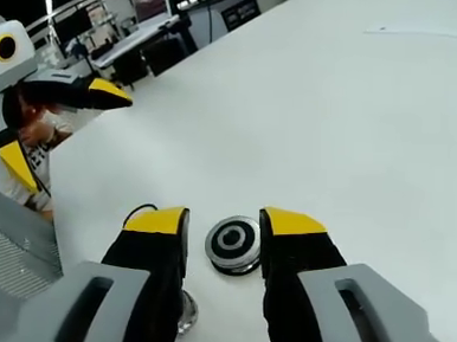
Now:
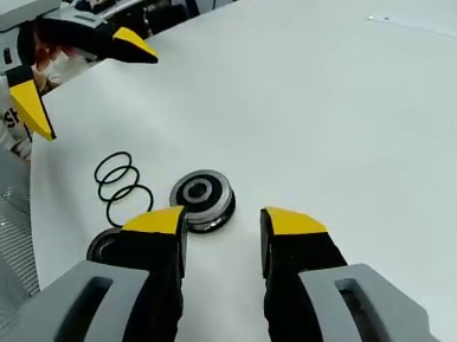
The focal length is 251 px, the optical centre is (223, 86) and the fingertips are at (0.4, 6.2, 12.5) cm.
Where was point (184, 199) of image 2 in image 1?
[218, 246]
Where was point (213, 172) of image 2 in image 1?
[244, 217]
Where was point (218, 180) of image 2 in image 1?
[250, 225]
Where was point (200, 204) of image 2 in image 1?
[235, 250]
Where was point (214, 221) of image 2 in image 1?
[250, 264]
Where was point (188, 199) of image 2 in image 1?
[223, 246]
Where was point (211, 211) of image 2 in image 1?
[246, 256]
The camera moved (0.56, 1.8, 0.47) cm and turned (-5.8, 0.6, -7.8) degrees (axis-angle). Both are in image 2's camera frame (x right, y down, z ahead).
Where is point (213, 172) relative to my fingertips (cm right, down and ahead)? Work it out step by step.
Match in image 1: (244, 217)
Lens distortion: too large to triangulate
Estimated depth: about 16.5 cm
Right of the camera: about -0.7 cm
Down from the camera: about 5.9 cm
Offset = (right, down, depth) - fingertips = (-0.7, 5.9, 16.5) - (0.4, 6.2, 12.5) = (-1.1, -0.3, 4.0) cm
Would the fingertips close on that exact spot? no
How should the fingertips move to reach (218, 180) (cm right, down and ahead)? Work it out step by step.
Match in image 1: (250, 225)
Lens distortion: too large to triangulate
Estimated depth: about 15.7 cm
Right of the camera: about -0.3 cm
Down from the camera: about 6.2 cm
Offset = (right, down, depth) - fingertips = (-0.3, 6.2, 15.7) - (0.4, 6.2, 12.5) = (-0.7, 0.0, 3.2) cm
Would the fingertips close on that exact spot? no
